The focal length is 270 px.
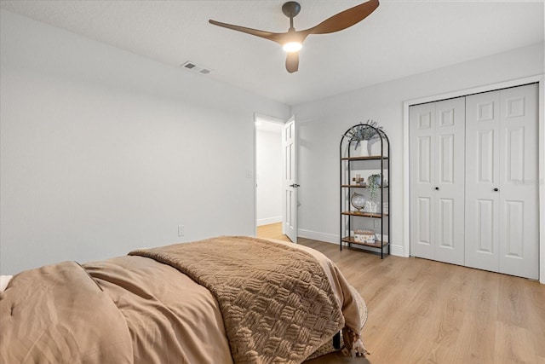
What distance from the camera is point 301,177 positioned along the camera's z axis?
475 cm

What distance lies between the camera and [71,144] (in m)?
2.50

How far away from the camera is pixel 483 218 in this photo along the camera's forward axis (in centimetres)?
304

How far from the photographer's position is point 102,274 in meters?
1.23

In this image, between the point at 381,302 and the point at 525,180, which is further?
the point at 525,180

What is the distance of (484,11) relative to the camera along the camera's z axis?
2.18m

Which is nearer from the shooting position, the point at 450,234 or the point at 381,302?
the point at 381,302

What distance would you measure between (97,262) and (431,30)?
3155mm

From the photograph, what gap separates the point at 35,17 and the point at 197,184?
7.03ft

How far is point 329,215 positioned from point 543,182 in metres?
2.51

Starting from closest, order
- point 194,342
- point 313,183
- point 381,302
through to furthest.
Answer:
1. point 194,342
2. point 381,302
3. point 313,183

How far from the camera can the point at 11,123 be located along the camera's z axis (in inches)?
87.3

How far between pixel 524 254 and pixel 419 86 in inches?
87.0

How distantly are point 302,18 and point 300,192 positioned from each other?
9.77ft

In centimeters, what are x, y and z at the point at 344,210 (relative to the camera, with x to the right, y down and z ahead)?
(113, 45, 419)

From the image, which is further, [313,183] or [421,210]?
[313,183]

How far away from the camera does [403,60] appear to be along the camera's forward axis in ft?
10.0

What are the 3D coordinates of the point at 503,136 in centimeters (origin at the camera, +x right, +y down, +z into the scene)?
(250, -49, 290)

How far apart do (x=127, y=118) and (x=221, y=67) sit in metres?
1.23

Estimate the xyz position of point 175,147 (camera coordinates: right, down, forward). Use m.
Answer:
(-1.18, -0.43, 3.27)

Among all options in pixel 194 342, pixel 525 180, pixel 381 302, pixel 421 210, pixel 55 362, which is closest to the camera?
pixel 55 362

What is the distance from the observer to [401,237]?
3629 millimetres

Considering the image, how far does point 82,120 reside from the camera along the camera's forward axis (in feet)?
8.45
